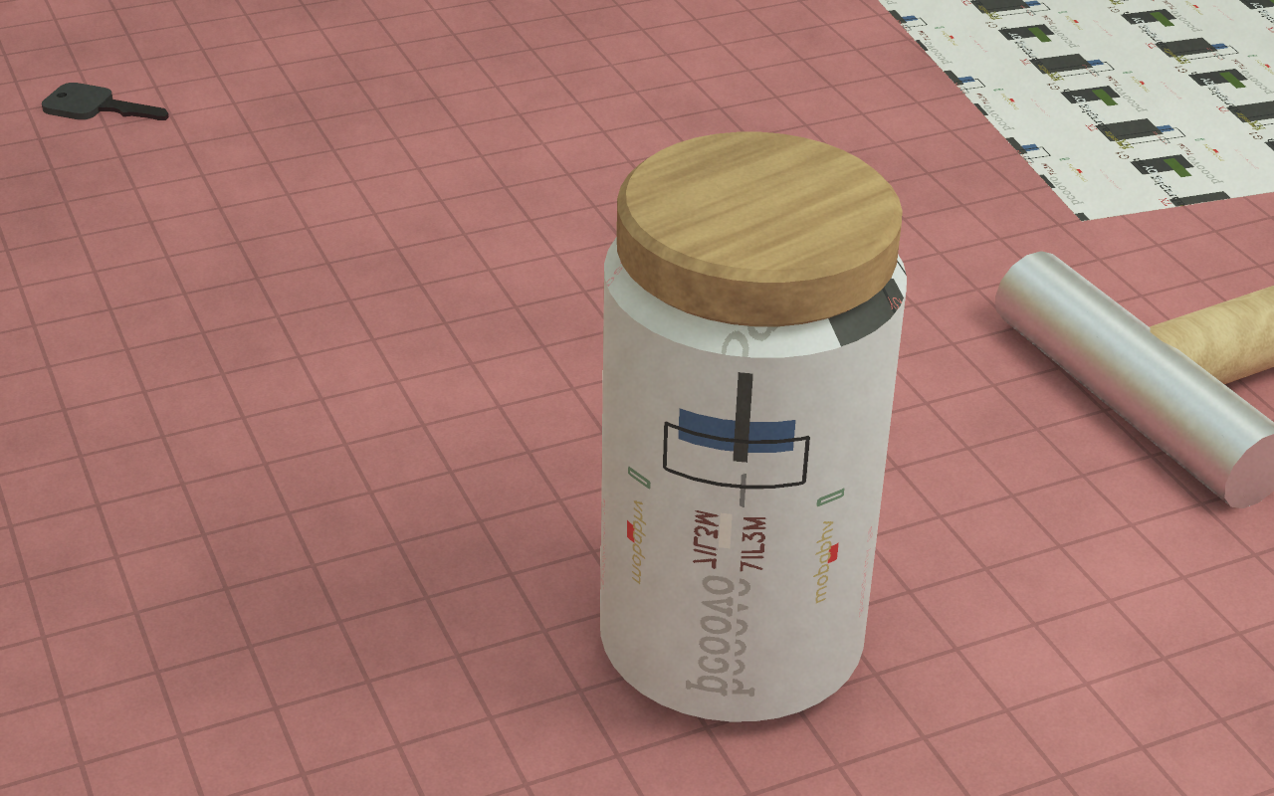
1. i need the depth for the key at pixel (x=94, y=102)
The depth is 77.0 cm.
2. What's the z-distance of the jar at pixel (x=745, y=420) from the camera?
The depth is 44.9 cm.
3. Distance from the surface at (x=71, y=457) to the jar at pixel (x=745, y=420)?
Around 24.5 cm, point to point.
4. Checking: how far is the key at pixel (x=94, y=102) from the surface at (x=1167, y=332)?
The distance is about 41.5 cm.
